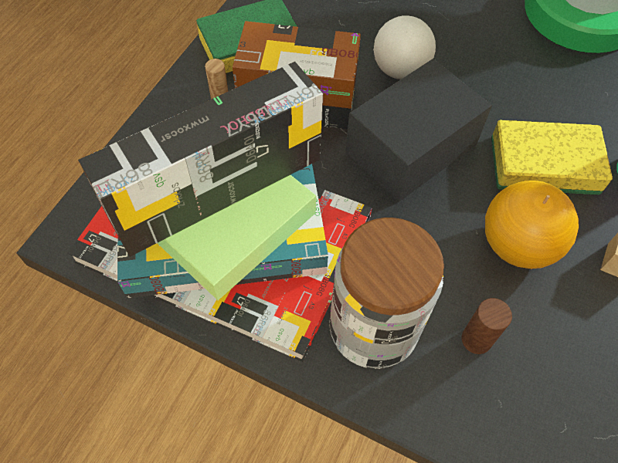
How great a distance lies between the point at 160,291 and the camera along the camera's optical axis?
0.547m

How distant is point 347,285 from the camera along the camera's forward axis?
0.441 m

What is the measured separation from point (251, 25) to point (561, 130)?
33.3cm

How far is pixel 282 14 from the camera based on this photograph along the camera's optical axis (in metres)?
0.715

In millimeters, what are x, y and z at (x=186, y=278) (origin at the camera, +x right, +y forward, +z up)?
(-104, 533, -40)

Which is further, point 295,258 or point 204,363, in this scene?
point 204,363

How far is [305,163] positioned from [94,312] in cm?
117.2

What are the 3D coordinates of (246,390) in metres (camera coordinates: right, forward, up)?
(-0.145, 1.458, -0.371)

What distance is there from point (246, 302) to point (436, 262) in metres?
0.184

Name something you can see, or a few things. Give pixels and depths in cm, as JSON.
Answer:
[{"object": "box", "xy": [207, 157], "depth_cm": 45.2}, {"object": "sponge", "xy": [551, 156], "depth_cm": 61.9}, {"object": "ball", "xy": [403, 45], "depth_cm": 65.1}]

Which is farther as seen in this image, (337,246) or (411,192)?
(411,192)

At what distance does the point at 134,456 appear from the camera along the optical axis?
1.382m

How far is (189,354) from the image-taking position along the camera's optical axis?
1499 mm

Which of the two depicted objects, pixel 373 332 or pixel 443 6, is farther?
pixel 443 6

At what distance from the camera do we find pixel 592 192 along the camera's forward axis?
2.057ft

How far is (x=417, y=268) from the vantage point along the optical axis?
441mm

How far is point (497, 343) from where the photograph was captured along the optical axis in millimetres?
552

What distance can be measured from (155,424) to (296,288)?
39.43 inches
